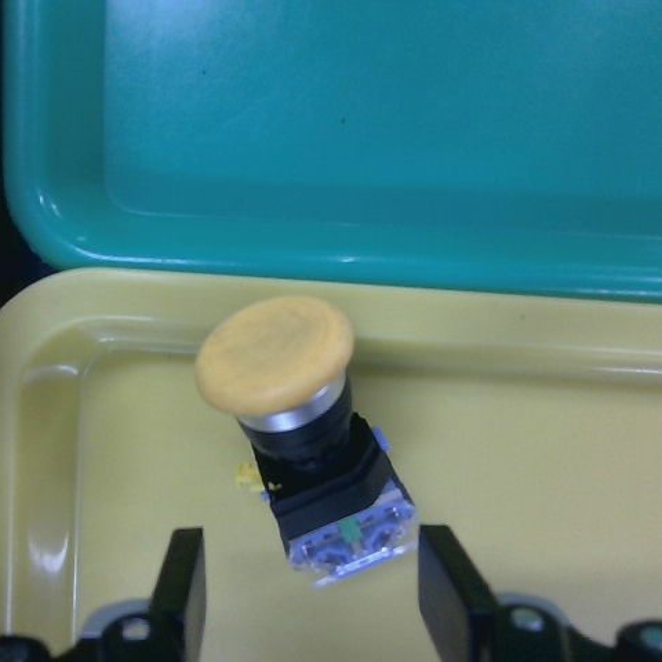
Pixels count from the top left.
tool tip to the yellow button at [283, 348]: 0.056 m
